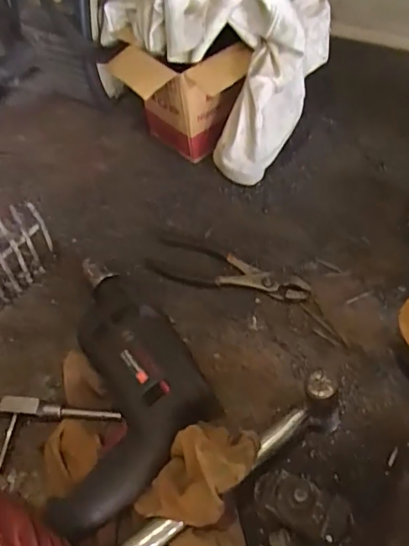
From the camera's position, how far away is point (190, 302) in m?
0.589

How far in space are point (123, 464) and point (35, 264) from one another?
28.0cm

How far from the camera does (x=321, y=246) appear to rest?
627 mm

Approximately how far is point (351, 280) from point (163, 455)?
300mm

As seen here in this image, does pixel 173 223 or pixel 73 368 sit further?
pixel 173 223

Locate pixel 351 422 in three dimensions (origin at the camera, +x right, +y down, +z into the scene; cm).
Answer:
(14.6, 14.8, 49.8)

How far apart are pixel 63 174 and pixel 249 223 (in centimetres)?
26.8

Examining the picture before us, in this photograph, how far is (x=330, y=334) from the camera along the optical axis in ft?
1.800

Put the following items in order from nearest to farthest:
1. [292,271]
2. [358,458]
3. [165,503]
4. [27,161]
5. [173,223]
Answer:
[165,503]
[358,458]
[292,271]
[173,223]
[27,161]

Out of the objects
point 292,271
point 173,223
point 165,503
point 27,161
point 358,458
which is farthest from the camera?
point 27,161

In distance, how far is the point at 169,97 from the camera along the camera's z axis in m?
0.639

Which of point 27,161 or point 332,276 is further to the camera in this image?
point 27,161

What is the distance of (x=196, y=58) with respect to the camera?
23.48 inches

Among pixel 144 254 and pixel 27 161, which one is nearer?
pixel 144 254

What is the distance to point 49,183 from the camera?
0.702 metres

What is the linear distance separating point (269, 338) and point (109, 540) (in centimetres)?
25.0

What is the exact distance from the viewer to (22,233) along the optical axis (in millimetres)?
570

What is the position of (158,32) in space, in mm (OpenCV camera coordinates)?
(-53, -279, 588)

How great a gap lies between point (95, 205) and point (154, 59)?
20.0cm

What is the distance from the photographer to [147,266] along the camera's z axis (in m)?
0.614

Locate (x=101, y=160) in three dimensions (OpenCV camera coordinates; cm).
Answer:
(-14.7, -16.1, 72.7)

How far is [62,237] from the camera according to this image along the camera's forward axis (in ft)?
2.096

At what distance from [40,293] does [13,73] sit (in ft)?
1.116
